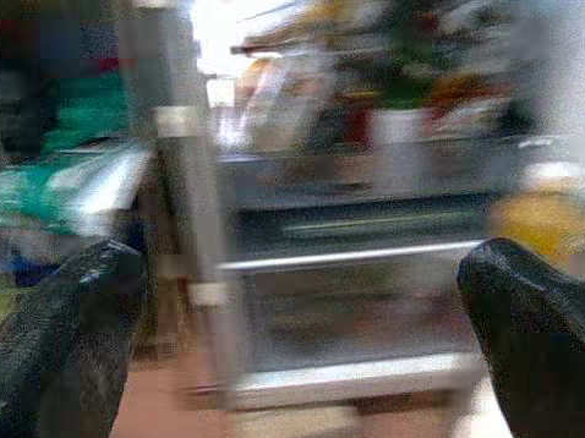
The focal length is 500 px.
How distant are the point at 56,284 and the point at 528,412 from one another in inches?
3.03

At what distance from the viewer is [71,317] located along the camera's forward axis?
68 mm

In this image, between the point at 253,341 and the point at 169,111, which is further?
the point at 253,341

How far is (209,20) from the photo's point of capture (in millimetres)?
675

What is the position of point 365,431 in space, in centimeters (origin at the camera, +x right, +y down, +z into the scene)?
(13.1, 38.4, 89.4)

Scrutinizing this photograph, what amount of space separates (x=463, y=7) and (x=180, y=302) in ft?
2.239

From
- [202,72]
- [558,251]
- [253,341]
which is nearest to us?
[558,251]

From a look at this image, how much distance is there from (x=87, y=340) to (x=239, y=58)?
2.273 feet

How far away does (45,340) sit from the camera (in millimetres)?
64

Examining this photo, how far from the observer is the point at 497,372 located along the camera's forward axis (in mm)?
90

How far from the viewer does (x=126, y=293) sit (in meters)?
0.089

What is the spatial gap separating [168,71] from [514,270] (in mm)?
509

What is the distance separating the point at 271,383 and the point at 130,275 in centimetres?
80.3

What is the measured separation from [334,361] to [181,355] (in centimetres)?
33.3

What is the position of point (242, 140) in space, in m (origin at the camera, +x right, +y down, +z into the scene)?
(-0.075, -0.118, 0.744)

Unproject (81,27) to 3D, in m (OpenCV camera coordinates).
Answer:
(-0.416, -0.377, 0.966)

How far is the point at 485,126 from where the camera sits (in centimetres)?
74.5

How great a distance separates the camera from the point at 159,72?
0.532m

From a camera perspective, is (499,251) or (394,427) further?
(394,427)

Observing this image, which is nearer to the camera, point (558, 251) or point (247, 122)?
point (558, 251)

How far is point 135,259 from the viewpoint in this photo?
9.5cm

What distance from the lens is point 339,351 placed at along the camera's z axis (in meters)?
0.855

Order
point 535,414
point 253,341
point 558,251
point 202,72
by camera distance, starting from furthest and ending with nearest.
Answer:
point 253,341, point 202,72, point 558,251, point 535,414
